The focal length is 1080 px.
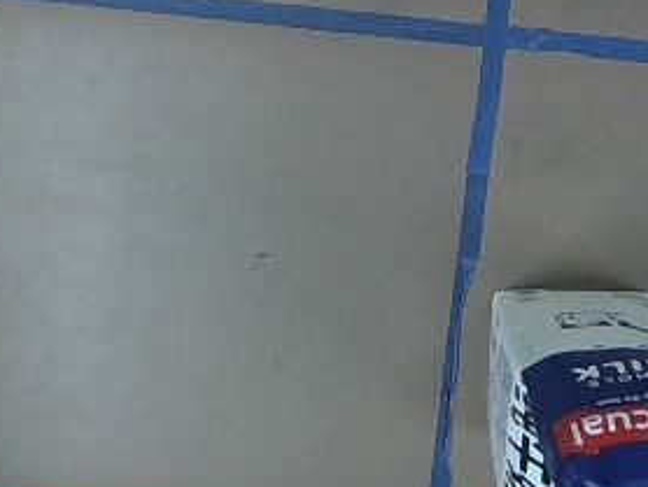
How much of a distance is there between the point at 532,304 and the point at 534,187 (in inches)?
2.20

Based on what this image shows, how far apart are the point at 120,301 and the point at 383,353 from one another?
0.122 metres

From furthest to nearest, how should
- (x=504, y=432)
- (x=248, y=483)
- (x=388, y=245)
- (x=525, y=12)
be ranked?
(x=248, y=483), (x=388, y=245), (x=525, y=12), (x=504, y=432)

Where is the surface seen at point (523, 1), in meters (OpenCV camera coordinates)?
(0.086, -0.105, 0.460)

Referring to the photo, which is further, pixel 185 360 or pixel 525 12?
pixel 185 360

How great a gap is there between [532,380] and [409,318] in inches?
4.93

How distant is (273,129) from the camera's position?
0.486 meters

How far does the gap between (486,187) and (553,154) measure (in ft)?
0.111

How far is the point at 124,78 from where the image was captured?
48.7 centimetres

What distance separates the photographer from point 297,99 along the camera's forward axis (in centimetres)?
48.1

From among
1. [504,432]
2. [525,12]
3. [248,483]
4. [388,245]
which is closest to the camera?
[504,432]

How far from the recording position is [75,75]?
48.9 cm

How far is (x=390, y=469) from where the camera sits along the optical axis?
521 mm

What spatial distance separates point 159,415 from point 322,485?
0.270 ft

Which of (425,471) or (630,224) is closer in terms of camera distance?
(630,224)

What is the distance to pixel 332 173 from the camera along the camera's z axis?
489 millimetres

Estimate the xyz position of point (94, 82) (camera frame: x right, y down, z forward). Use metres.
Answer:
(-0.100, -0.071, 0.489)

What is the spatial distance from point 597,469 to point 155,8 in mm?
277

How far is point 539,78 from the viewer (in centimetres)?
46.8

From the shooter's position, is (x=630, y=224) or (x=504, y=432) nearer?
(x=504, y=432)

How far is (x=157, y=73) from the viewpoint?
485 millimetres

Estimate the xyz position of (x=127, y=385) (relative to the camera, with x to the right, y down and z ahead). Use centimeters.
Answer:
(-8.9, 6.4, 52.4)

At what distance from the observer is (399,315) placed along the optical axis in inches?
19.77
